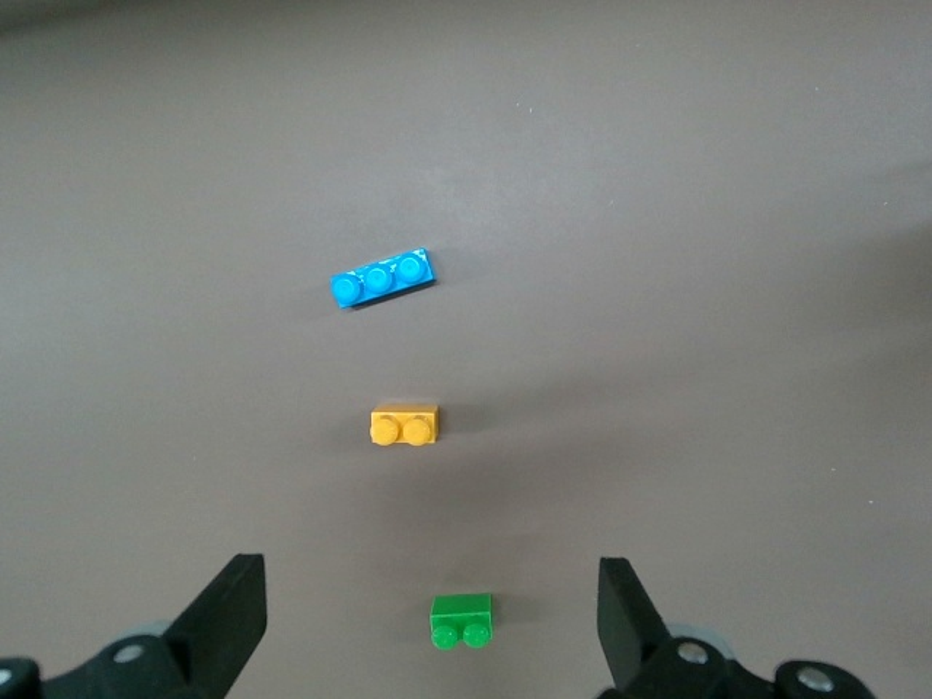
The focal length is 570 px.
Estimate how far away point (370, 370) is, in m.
0.58
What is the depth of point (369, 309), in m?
0.57
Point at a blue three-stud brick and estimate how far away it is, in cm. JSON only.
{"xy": [382, 278], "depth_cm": 52.6}
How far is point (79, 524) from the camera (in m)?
0.61
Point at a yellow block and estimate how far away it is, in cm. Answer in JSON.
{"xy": [405, 425], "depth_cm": 54.5}
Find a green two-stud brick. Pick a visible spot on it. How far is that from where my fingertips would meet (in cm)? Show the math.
Where the fingertips would meet: at (435, 569), depth: about 16.4 cm
Green two-stud brick: at (463, 622), depth: about 57.4 cm
Forward = object depth - fingertip depth = 57.4 - 16.4 = 41.0 cm
Right of the fingertips: about 0.3 cm
Down from the fingertips: about 21.0 cm
Straight-line distance = sqrt(forward^2 + right^2 + down^2) = sqrt(41.0^2 + 0.3^2 + 21.0^2) = 46.1 cm
